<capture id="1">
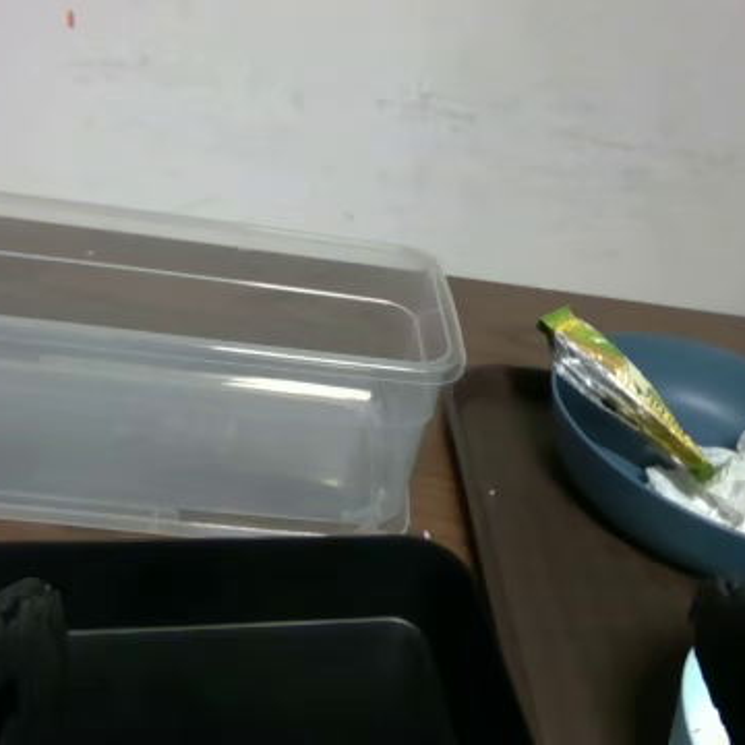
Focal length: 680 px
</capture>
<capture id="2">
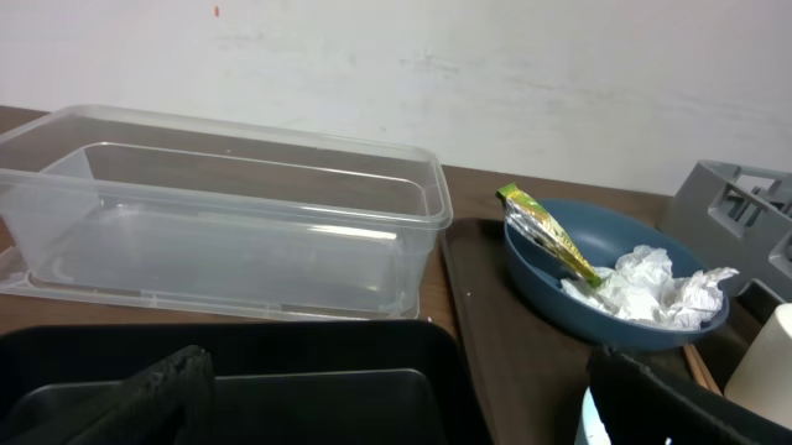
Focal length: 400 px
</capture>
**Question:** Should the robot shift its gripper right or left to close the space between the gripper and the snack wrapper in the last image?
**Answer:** right

